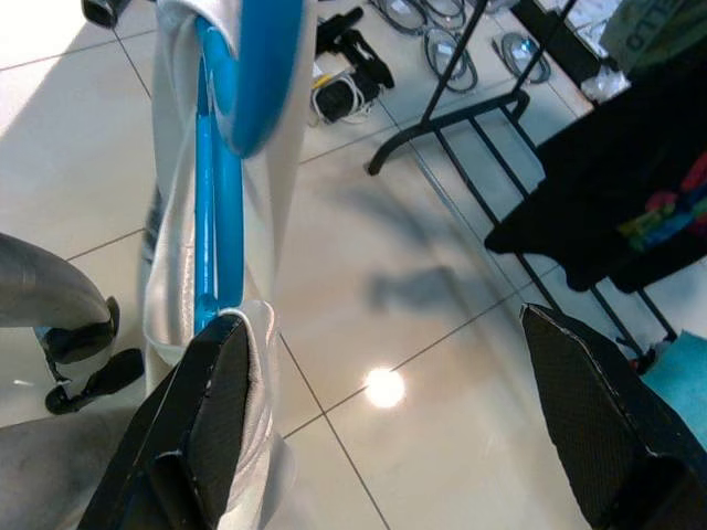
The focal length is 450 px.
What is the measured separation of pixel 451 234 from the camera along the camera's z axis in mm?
1079

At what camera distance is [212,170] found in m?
0.16

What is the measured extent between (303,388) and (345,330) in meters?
0.15

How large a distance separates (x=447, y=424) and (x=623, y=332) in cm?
41.5

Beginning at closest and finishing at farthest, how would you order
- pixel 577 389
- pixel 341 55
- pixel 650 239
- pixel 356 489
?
pixel 577 389 < pixel 650 239 < pixel 356 489 < pixel 341 55

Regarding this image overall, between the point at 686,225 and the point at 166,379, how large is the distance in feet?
2.60

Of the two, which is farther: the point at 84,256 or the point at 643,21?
the point at 84,256

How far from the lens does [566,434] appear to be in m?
0.09

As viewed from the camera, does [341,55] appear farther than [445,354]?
Yes

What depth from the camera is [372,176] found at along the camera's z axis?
1109 millimetres

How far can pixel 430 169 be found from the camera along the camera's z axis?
1140mm

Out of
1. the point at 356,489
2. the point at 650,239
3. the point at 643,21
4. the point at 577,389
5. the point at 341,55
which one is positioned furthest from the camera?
the point at 341,55

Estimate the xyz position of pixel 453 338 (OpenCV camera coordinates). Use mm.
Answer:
(225, 174, 989)

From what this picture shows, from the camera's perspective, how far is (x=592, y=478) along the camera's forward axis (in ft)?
0.26

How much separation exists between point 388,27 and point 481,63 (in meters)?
0.29

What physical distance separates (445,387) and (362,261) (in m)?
0.33

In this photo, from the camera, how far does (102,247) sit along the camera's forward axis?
946 mm

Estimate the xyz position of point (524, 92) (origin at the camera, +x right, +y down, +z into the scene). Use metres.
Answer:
(0.442, -0.428, 1.142)

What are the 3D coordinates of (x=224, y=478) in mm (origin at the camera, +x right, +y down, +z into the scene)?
(-24, 41, 85)

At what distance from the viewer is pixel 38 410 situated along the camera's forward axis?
31.35 inches

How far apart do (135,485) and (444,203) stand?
3.583 ft

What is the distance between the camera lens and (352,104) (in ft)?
3.73

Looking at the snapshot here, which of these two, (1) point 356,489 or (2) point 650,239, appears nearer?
(2) point 650,239
